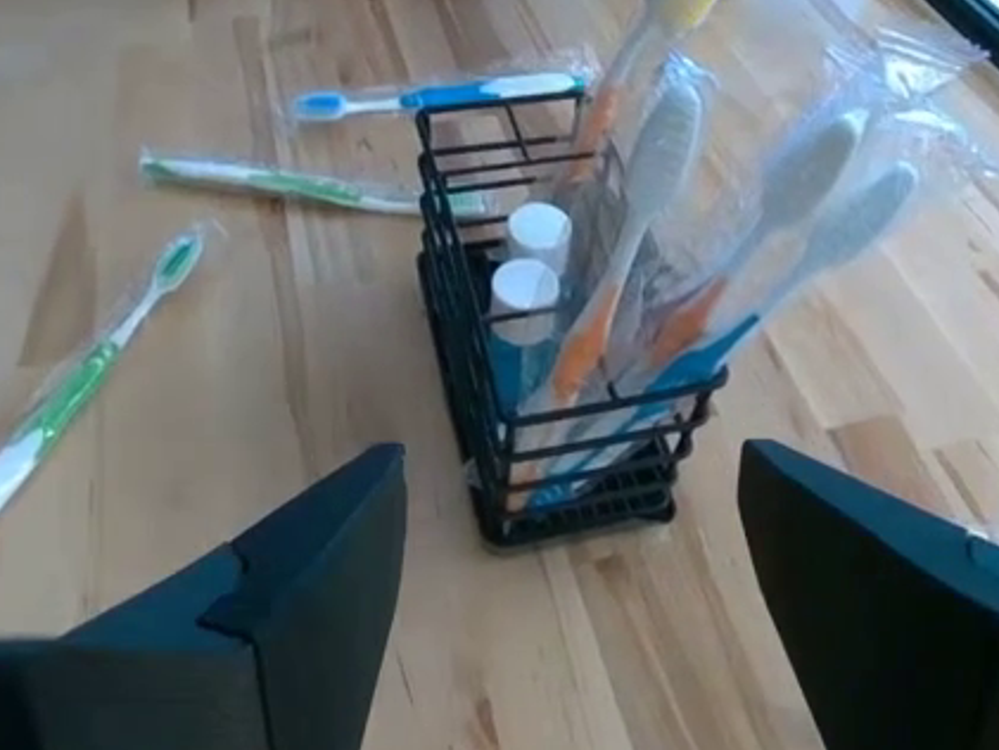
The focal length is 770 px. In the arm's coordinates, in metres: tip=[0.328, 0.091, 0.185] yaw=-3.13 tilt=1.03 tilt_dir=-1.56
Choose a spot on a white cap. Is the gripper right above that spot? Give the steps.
White cap: pixel (527, 285)
Spot straight below the gripper: (541, 742)
Offset right in the image: about -0.006 m
Offset up in the image: about 0.118 m
Image right, in the arm's axes = (cos(yaw), sin(yaw)) = (cos(-3.13), sin(-3.13)) = (-1.000, -0.012)
Image up, in the arm's axes = (-sin(yaw), cos(yaw)) = (0.012, -1.000)
Move = offset right * image right + offset up * image up = -0.006 * (-1.000, -0.012) + 0.118 * (0.012, -1.000) = (0.007, -0.118) m
New position = tip + move = (0.328, 0.091) + (0.007, -0.118) = (0.335, -0.027) m
Length of the move = sqrt(0.007^2 + (-0.118)^2) = 0.118 m
Lined up (within 0.02 m)? 0.118 >= 0.02, so no
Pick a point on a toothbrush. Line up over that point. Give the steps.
Toothbrush: pixel (15, 459)
Spot straight below the gripper: (541, 742)
Offset right in the image: about -0.211 m
Offset up in the image: about 0.096 m
Image right, in the arm's axes = (cos(yaw), sin(yaw)) = (cos(-3.13), sin(-3.13)) = (-1.000, -0.012)
Image up, in the arm's axes = (-sin(yaw), cos(yaw)) = (0.012, -1.000)
Move = offset right * image right + offset up * image up = -0.211 * (-1.000, -0.012) + 0.096 * (0.012, -1.000) = (0.212, -0.093) m
New position = tip + move = (0.328, 0.091) + (0.212, -0.093) = (0.540, -0.002) m
Length of the move = sqrt(0.212^2 + (-0.093)^2) = 0.232 m
Lined up before moving (within 0.02 m)? 0.232 >= 0.02, so no
